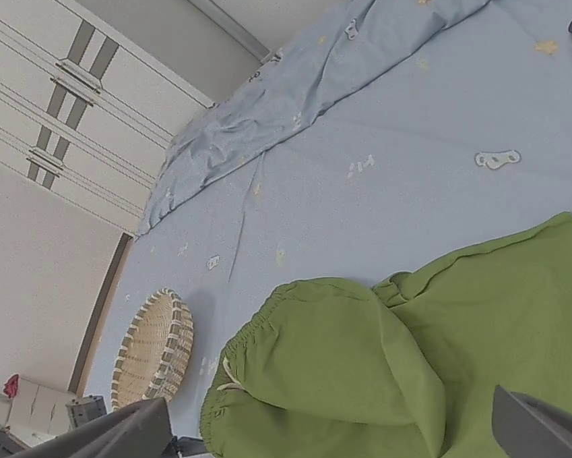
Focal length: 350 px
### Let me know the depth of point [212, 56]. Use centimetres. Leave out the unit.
153.5

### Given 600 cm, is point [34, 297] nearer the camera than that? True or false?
true

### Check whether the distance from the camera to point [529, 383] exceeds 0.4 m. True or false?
false

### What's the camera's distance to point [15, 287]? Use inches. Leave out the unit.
109.6

